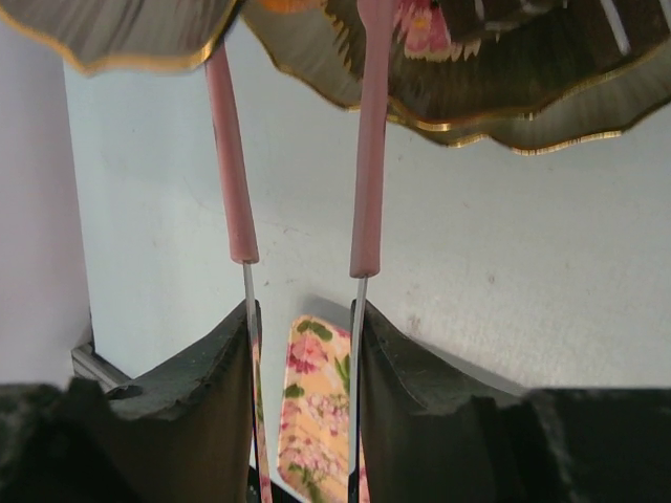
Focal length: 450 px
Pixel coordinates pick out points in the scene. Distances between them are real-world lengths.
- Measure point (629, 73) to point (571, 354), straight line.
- Approx. 0.168 m.
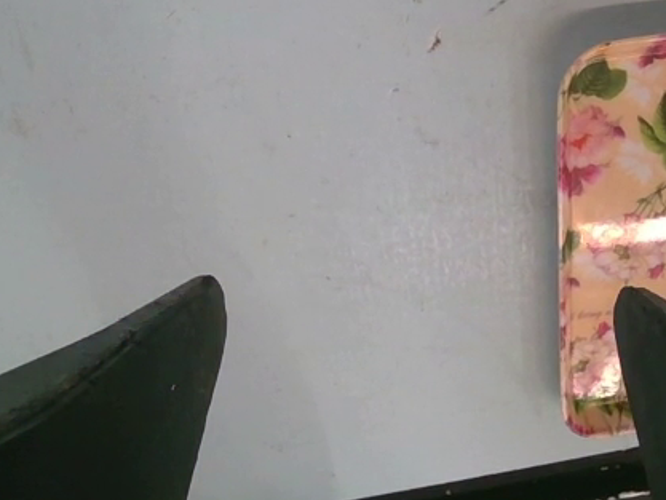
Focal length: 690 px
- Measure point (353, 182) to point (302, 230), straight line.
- Approx. 0.033 m.
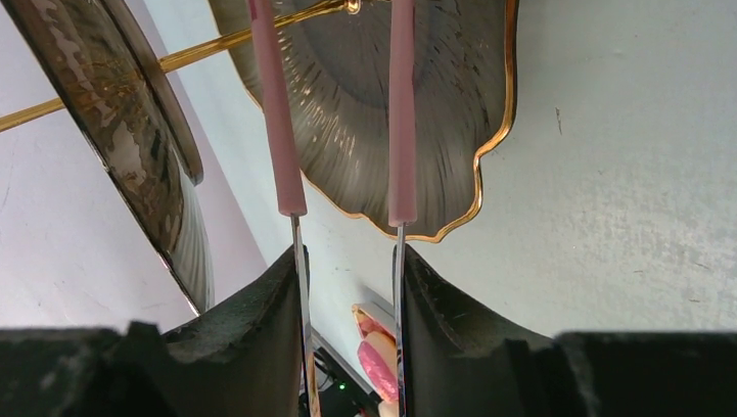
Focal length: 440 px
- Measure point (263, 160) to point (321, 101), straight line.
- Approx. 0.244 m.
